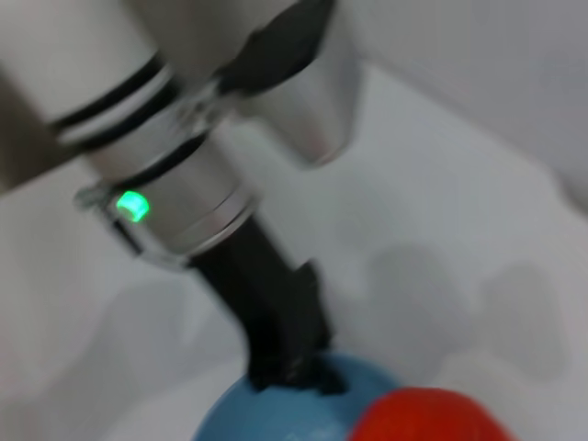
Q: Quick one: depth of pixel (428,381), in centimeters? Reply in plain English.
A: Along the camera's viewing axis, pixel (428,381) is 40.5 cm out.
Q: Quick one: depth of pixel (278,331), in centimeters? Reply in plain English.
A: Along the camera's viewing axis, pixel (278,331) is 30.5 cm out.
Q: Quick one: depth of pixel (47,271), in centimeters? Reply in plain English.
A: Along the camera's viewing axis, pixel (47,271) is 56.2 cm out.
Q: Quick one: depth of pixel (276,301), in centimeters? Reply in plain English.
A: Along the camera's viewing axis, pixel (276,301) is 30.3 cm out.
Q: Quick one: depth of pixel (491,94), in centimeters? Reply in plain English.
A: Along the camera's viewing axis, pixel (491,94) is 54.8 cm out.
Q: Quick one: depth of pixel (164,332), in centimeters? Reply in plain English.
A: Along the camera's viewing axis, pixel (164,332) is 48.2 cm out.
